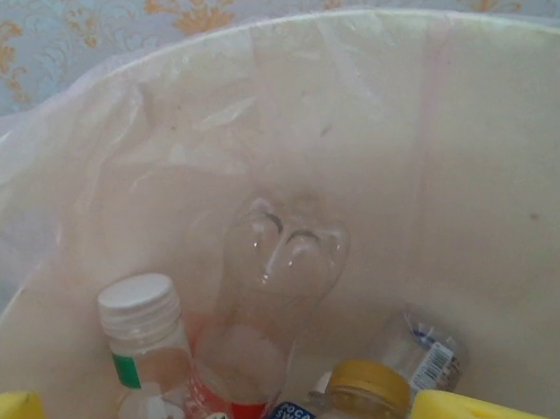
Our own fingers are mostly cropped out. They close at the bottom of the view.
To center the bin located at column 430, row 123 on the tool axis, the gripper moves 0.083 metres right and 0.039 metres up.
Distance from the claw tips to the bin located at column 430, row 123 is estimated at 0.145 metres.
